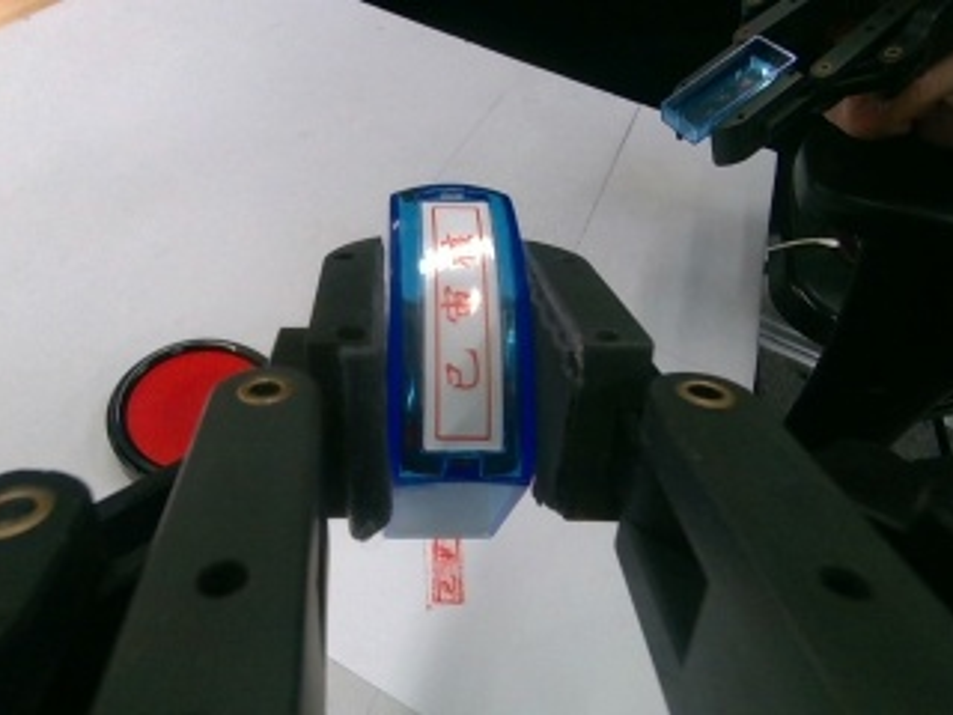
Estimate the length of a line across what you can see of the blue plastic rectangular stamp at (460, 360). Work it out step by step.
Actual size ≈ 1.9 cm
Edge pixels: (388, 359), (531, 362)
Size in pixels = sqrt((531 - 388)^2 + (362 - 359)^2) = 143 px
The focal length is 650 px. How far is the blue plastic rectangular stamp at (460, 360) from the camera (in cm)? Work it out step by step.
Distance from the camera = focal length * actual size / size in pixels = 650 * 1.9 / 143 = 8.6 cm
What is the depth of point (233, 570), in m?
0.054
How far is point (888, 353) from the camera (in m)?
0.380
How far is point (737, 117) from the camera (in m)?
0.263
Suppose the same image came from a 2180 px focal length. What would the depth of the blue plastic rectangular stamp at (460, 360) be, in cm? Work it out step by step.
Distance from the camera = focal length * actual size / size in pixels = 2180 * 1.9 / 143 = 29.0 cm
